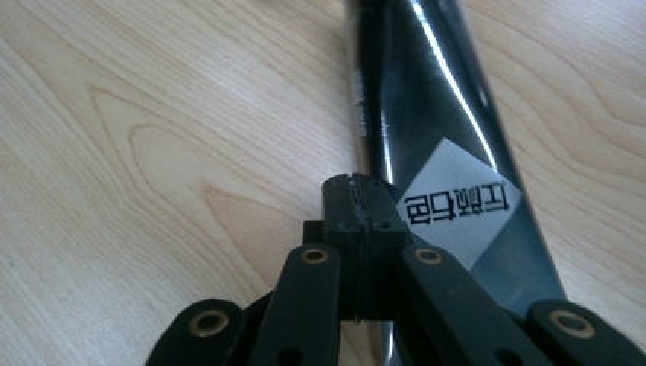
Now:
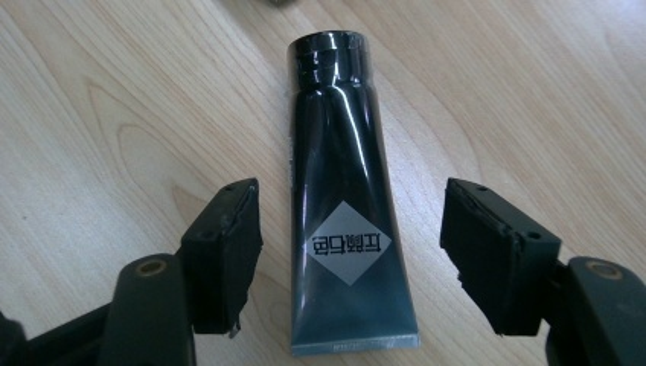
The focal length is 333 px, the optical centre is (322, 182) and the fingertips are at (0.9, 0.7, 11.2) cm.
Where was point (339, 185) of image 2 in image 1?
[435, 115]
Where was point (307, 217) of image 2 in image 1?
[393, 169]
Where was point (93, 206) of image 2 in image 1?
[102, 232]
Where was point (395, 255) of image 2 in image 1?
[527, 215]
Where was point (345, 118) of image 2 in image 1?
[418, 22]
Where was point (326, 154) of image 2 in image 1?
[411, 75]
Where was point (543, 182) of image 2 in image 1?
out of view
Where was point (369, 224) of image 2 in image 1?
[487, 169]
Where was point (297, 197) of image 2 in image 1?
[374, 147]
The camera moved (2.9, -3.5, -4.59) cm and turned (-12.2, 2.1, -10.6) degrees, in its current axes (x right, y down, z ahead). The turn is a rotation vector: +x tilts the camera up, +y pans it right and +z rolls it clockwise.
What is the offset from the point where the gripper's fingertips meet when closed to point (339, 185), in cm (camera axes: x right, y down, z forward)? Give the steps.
Match in image 1: (435, 115)
Lens distortion: small
Without the rotation = (435, 115) rotated by (12.2, -2.1, 10.6) degrees = (446, 61)
Shift in y = 61 - 185 = -124 px
Pixels from centre = 61 - 182 = -121 px
Depth = (focal length * move down - pixels from centre * move ahead) / shift = (333 * (-3.5) - (-121) * (-4.59)) / (-124) = (-1165.5 - 555.39) / (-124) = -1720.89 / (-124) = 13.9 cm
Right of the camera = (x - centre x) * depth / focal length = (339 - 322) * 13.9 / 333 = 0.7 cm
Down from the camera = (y - centre y) * depth / focal length = (185 - 182) * 13.9 / 333 = 0.1 cm
Offset = (right, down, depth) - fingertips = (0.7, 0.1, 13.9) - (0.9, 0.7, 11.2) = (-0.2, -0.6, 2.7) cm
Is that point where the fingertips would close? no
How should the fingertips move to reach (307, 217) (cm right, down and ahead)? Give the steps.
Match in image 1: (393, 169)
Lens distortion: small
Without the rotation = (393, 169) rotated by (12.2, -2.1, 10.6) degrees = (390, 110)
Shift in y = 110 - 217 = -107 px
Pixels from centre = 110 - 182 = -72 px
Depth = (focal length * move down - pixels from centre * move ahead) / shift = (333 * (-3.5) - (-72) * (-4.59)) / (-107) = (-1165.5 - 330.48) / (-107) = -1495.98 / (-107) = 14.0 cm
Right of the camera = (x - centre x) * depth / focal length = (307 - 322) * 14.0 / 333 = -0.6 cm
Down from the camera = (y - centre y) * depth / focal length = (217 - 182) * 14.0 / 333 = 1.5 cm
Offset = (right, down, depth) - fingertips = (-0.6, 1.5, 14.0) - (0.9, 0.7, 11.2) = (-1.5, 0.8, 2.8) cm
Is that point where the fingertips would close? no
